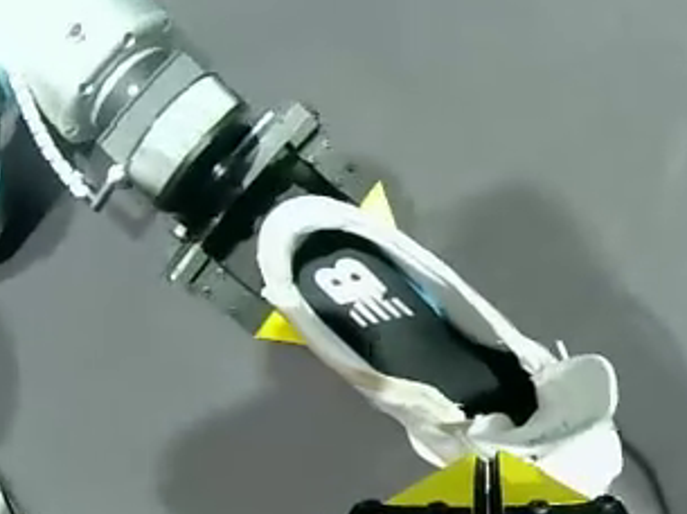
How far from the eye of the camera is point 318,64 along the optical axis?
0.357 metres

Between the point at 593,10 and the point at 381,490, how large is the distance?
1.497 ft

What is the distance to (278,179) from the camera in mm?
295

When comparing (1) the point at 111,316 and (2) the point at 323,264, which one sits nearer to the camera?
(2) the point at 323,264

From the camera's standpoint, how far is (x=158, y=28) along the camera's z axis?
246 millimetres

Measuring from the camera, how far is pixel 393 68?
1.170 ft

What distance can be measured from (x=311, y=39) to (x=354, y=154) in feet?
0.349

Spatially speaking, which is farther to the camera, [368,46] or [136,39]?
[368,46]

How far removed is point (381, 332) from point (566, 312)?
0.150m

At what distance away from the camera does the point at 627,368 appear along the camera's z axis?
1.075ft

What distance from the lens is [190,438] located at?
0.329 m

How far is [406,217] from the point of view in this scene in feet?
1.128

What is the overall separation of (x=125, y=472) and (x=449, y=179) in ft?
1.122

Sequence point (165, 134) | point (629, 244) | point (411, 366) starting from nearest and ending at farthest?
point (165, 134) → point (411, 366) → point (629, 244)

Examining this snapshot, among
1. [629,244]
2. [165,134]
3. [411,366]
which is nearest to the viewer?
[165,134]

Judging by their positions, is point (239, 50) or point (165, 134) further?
point (239, 50)

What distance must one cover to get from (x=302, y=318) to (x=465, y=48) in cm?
25.6

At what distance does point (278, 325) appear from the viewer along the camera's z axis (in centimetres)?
28.9

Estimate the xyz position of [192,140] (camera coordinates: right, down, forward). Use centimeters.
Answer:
(-7.6, -5.6, 22.3)

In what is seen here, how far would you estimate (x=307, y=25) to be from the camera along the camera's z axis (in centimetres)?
36.2

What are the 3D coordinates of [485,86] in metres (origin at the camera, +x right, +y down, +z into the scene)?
(0.107, -0.138, 0.354)

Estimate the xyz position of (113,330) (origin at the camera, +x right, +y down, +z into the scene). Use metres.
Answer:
(-0.182, 0.051, 0.338)

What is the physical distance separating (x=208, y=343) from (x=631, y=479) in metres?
0.358
